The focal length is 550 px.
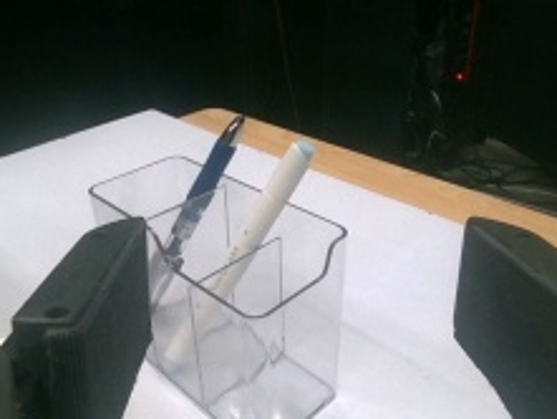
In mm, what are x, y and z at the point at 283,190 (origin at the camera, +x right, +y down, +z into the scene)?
(2, -9, 259)

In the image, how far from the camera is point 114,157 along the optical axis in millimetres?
572

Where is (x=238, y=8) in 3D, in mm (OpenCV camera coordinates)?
(-95, -463, 1272)

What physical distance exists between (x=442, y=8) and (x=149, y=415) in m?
1.97

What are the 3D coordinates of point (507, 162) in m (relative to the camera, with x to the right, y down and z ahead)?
(0.861, -0.175, 2.122)

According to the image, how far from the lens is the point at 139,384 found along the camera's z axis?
300 millimetres

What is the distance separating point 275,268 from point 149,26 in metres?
0.94

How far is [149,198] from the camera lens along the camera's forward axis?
0.31m

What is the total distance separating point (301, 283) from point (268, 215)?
0.137 feet

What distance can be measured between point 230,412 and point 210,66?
1126 mm

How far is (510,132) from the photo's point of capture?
1945 millimetres

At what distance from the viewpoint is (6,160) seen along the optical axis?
1.856 ft

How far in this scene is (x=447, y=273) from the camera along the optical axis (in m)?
0.39

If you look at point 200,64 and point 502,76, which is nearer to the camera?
point 200,64

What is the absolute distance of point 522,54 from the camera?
5.933 ft

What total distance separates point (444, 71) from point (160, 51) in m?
1.21

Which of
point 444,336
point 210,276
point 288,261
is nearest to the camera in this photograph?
point 210,276

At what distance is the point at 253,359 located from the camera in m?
0.23

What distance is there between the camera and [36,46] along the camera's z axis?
2.921 ft

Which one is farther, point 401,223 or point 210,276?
point 401,223

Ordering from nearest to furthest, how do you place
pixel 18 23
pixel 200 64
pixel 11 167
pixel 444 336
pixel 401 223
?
pixel 444 336
pixel 401 223
pixel 11 167
pixel 18 23
pixel 200 64

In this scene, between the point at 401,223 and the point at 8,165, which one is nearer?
the point at 401,223

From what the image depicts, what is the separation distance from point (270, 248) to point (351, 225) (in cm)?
18.3
